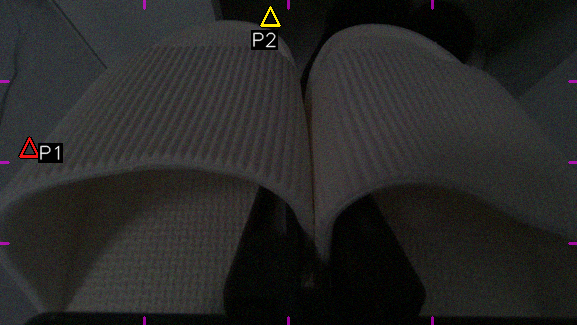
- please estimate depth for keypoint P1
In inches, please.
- ~30.6 inches.
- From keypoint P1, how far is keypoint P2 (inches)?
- ~29.6 inches.
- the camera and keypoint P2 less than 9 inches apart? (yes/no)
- No.
